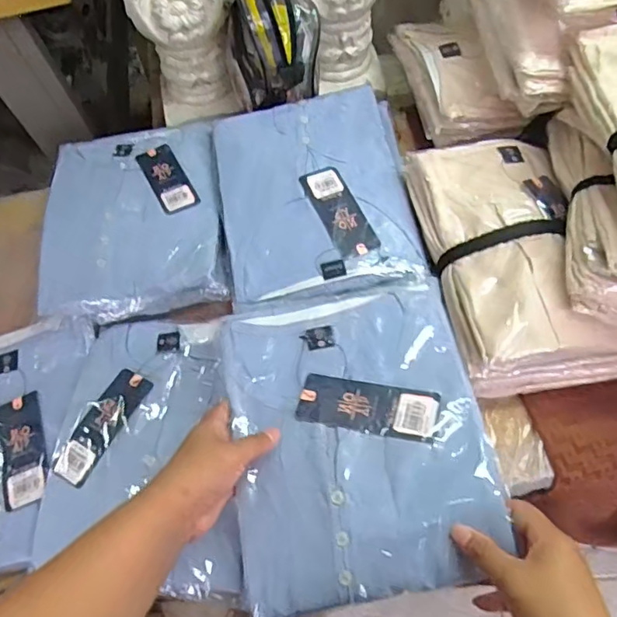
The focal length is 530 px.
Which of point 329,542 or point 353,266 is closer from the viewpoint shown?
point 329,542

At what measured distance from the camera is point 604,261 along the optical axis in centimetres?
44.5

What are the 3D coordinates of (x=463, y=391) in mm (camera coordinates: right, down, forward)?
(131, 70, 448)

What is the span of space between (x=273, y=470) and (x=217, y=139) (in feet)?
1.383

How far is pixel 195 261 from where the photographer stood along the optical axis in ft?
1.910

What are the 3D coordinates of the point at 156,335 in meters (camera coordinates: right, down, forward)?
(-0.166, 0.029, 0.579)

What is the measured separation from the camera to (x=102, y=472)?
0.503m

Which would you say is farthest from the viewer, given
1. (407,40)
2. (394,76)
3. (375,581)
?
(394,76)

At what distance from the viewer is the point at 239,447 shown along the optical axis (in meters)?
0.398

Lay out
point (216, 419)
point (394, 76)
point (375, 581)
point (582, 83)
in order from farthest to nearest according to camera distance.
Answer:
point (394, 76), point (582, 83), point (216, 419), point (375, 581)

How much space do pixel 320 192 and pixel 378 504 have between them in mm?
344

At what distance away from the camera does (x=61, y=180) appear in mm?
668

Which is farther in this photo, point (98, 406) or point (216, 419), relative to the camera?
point (98, 406)

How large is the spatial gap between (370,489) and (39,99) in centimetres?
97.9

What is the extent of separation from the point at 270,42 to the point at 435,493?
0.506m

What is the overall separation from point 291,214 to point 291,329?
0.149m

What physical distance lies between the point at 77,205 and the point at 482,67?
0.511 meters

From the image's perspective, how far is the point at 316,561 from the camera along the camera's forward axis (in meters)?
0.401

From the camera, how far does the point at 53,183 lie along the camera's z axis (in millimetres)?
672

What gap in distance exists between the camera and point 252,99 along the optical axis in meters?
0.666

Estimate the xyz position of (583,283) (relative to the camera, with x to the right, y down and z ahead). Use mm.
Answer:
(242, -22, 467)

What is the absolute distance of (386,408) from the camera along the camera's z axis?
452 millimetres

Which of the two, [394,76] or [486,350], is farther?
[394,76]
